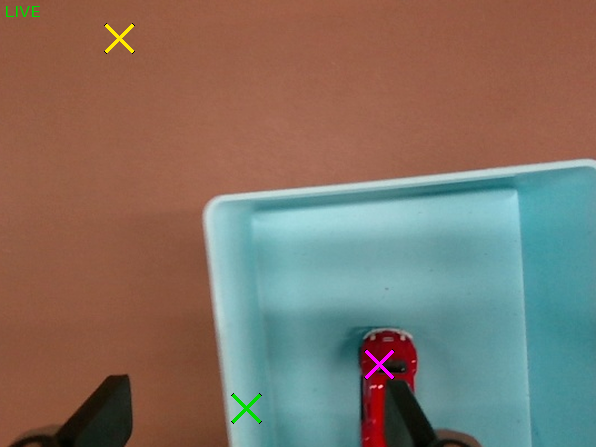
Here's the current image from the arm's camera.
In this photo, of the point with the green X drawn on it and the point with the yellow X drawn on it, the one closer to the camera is the point with the green X drawn on it.
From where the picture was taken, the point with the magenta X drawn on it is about 0.327 m away.
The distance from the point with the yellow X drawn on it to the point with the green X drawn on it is 0.320 m.
